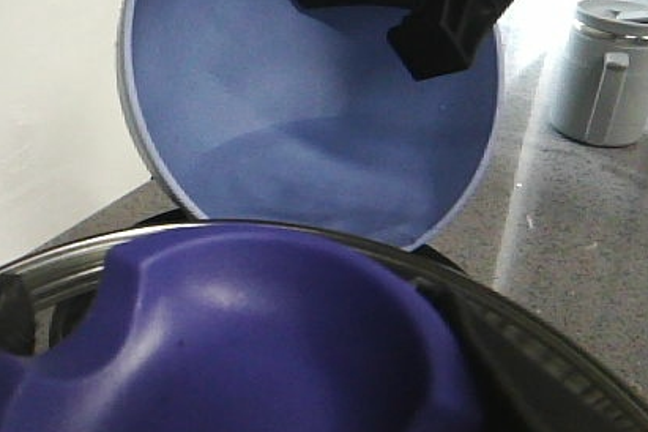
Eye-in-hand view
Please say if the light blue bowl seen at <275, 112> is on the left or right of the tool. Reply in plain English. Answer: For the light blue bowl seen at <275, 112>, it's right.
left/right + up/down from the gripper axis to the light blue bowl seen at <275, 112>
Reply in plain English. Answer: To center the light blue bowl seen at <275, 112> on the tool axis, the gripper moves 2 centimeters to the right and 4 centimeters down.
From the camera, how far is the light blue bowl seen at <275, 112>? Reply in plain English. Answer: About 33 centimeters from the camera.
